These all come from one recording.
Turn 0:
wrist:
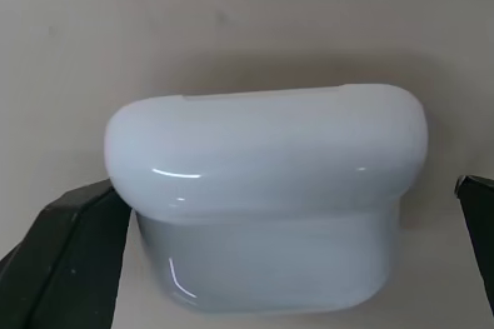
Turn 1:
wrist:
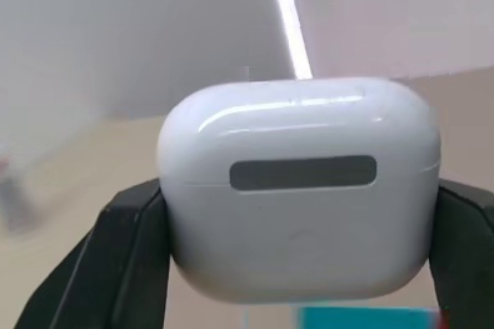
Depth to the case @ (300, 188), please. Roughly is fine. 84 mm
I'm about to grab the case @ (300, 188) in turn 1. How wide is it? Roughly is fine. 48 mm
